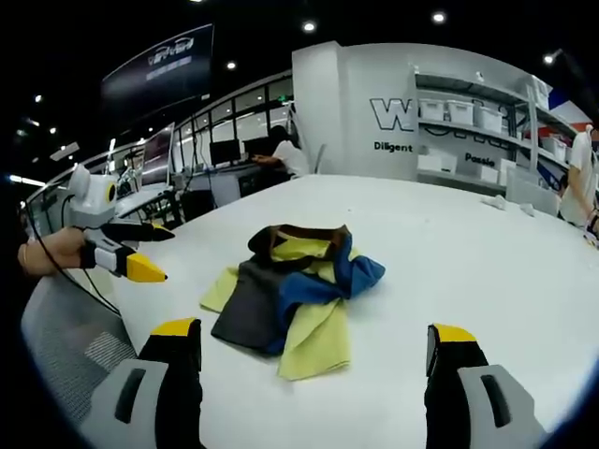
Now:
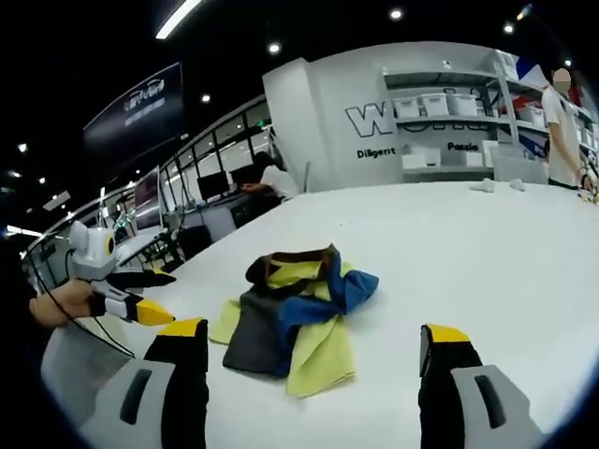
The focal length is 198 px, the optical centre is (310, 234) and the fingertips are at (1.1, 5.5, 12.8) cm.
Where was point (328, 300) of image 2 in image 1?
[331, 282]
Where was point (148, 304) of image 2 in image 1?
[140, 259]
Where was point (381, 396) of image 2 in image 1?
[374, 389]
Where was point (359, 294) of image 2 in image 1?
[365, 280]
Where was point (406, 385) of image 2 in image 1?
[400, 383]
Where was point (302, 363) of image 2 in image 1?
[298, 343]
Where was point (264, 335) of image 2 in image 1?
[261, 309]
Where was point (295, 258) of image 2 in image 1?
[303, 233]
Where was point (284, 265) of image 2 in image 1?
[291, 238]
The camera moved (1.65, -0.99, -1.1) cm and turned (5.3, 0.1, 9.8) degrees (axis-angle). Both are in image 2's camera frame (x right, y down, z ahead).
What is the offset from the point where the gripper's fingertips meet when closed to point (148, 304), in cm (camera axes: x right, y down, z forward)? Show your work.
In image 1: (140, 259)
Lens distortion: too large to triangulate
Depth by eye ~ 16.2 cm
Right of the camera ~ -19.0 cm
Down from the camera ~ 8.2 cm
Offset = (right, down, depth) - fingertips = (-19.0, 8.2, 16.2) - (1.1, 5.5, 12.8) = (-20.1, 2.7, 3.4) cm
Between the fingers? no
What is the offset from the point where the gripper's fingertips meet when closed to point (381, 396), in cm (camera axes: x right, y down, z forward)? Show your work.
In image 1: (374, 389)
Lens distortion: too large to triangulate
Depth by eye ~ 13.4 cm
Right of the camera ~ 6.8 cm
Down from the camera ~ 15.6 cm
Offset = (right, down, depth) - fingertips = (6.8, 15.6, 13.4) - (1.1, 5.5, 12.8) = (5.7, 10.1, 0.6) cm
Between the fingers? no
